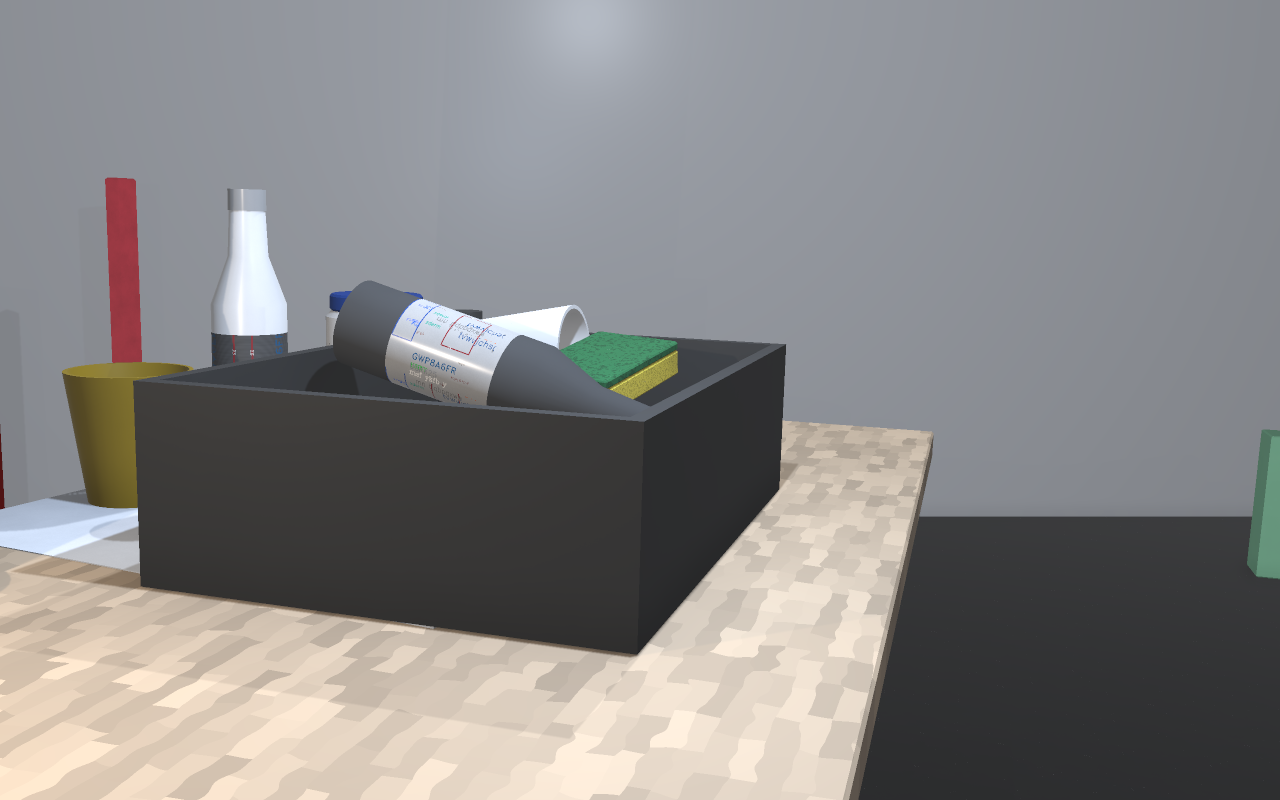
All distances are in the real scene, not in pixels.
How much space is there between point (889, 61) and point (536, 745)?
12.338 ft

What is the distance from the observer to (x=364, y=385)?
904 mm

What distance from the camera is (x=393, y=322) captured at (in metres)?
0.784

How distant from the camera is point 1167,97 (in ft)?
13.341

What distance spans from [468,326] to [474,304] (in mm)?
3175

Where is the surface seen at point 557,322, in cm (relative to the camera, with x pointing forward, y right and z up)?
(91.9, -6.3, 5.9)

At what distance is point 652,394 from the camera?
998mm

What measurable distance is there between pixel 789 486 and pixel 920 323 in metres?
3.217

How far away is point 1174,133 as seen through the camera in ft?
13.415

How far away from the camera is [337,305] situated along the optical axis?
105.0 cm

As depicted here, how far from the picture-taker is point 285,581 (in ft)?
2.182

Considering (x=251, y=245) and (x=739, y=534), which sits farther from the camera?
(x=251, y=245)

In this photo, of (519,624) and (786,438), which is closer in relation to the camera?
(519,624)

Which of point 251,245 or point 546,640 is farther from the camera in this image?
point 251,245

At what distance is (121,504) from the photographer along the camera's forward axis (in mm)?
867

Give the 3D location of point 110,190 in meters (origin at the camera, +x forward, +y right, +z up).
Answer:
(2.965, -1.306, 0.517)

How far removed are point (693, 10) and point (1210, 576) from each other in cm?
235.6
